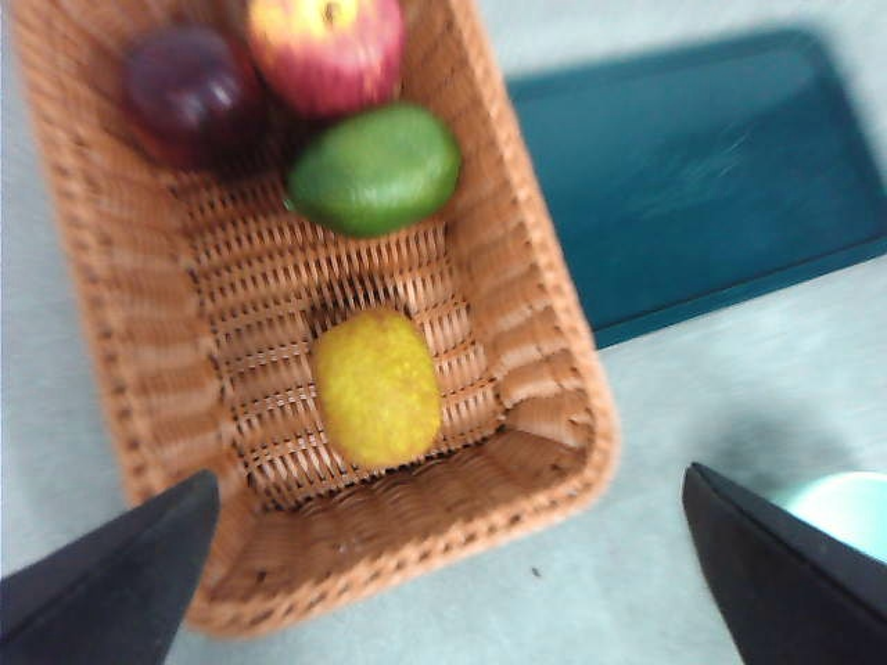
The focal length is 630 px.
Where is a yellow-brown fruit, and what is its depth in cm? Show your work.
Position in the image: (374, 385)
Opposite edges: (354, 314), (400, 463)
Size in the image = √((400 - 354)² + (463 - 314)²) = 156 px
Real size ≈ 6.7 cm
Depth = focal length × real size / size in the image = 630 × 6.7 / 156 = 27.1 cm
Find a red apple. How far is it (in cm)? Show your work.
Position in the image: (327, 51)
Opposite edges: (255, 58), (401, 58)
Size in the image = 401 - 255 = 146 px
Real size ≈ 6.3 cm
Depth = focal length × real size / size in the image = 630 × 6.3 / 146 = 27.2 cm
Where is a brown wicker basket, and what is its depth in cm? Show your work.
Position in the image: (534, 263)
Opposite edges: (83, 330), (546, 210)
Size in the image = √((546 - 83)² + (330 - 210)²) = 478 px
Real size ≈ 19.8 cm
Depth = focal length × real size / size in the image = 630 × 19.8 / 478 = 26.1 cm
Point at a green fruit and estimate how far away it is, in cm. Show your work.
Position in the image: (374, 168)
Opposite edges: (297, 210), (454, 137)
Size in the image = √((454 - 297)² + (210 - 137)²) = 173 px
Real size ≈ 8.1 cm
Depth = focal length × real size / size in the image = 630 × 8.1 / 173 = 29.5 cm
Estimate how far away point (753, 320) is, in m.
0.376
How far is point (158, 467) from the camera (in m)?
0.241
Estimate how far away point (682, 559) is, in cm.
34.1
